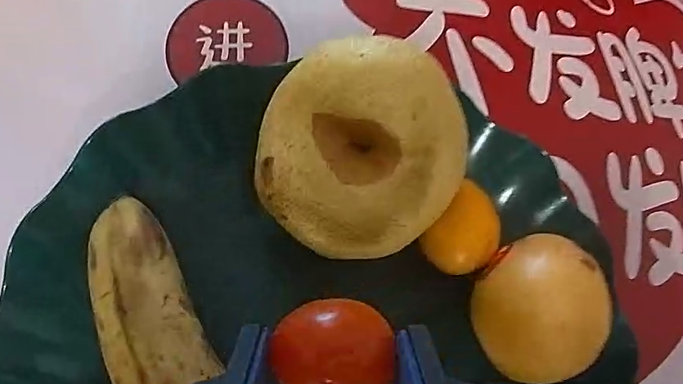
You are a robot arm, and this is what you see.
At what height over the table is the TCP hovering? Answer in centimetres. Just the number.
5.3
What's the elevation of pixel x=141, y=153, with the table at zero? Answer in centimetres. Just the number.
2.6
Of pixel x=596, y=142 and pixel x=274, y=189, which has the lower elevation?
pixel x=596, y=142
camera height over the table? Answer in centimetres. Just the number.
18.6
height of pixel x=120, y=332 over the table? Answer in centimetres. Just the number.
3.7
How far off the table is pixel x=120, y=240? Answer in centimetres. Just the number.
3.4
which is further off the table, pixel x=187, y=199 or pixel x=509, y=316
pixel x=509, y=316
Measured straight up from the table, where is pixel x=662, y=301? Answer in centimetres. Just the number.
0.0
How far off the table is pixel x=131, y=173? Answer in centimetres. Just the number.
2.5
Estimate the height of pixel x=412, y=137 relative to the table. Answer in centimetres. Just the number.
6.7
